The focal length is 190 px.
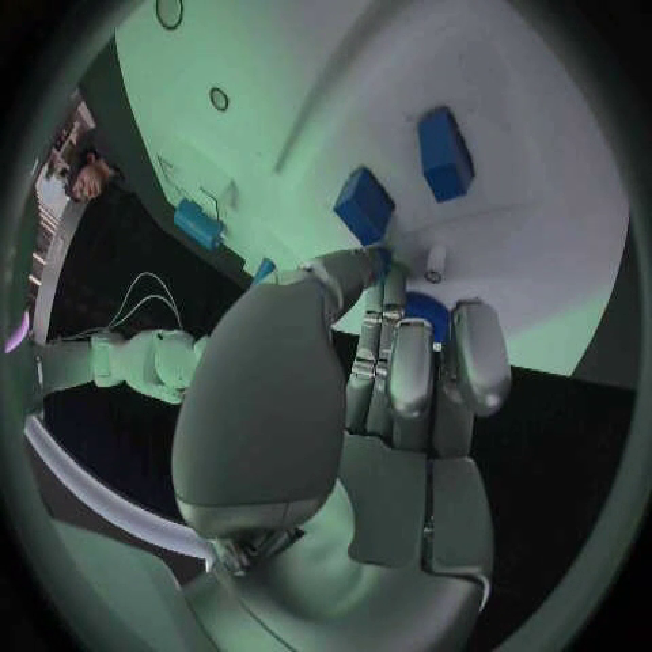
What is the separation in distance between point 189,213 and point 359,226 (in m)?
0.209

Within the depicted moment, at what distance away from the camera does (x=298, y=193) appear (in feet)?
0.314

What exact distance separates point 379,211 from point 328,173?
0.030 meters

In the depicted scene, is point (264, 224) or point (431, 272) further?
point (264, 224)

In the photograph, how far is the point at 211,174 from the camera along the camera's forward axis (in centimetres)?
10.4

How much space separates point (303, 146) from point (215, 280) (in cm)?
70.6

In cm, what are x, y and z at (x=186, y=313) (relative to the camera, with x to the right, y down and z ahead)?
(-53.8, -3.8, 58.8)

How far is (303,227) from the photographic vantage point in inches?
4.84

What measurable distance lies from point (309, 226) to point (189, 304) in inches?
27.46

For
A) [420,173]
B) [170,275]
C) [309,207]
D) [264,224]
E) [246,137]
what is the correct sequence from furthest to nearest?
[170,275], [264,224], [309,207], [246,137], [420,173]

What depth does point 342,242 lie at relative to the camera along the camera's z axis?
11.6 cm

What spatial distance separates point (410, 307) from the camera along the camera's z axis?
12.8 centimetres

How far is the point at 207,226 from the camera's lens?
177 mm

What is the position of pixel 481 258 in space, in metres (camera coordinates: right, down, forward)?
(0.072, -0.025, 0.067)

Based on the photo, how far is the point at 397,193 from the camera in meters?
0.064

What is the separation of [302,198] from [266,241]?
0.085 m

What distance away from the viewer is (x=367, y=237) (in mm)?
70

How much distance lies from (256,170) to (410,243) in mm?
96

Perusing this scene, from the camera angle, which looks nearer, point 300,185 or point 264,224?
point 300,185

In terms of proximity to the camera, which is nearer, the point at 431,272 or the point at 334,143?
the point at 334,143

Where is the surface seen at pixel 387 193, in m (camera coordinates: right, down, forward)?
(0.024, -0.043, 0.066)

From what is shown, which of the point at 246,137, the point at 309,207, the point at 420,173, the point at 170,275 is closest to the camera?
the point at 420,173

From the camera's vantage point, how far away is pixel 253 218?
146 millimetres
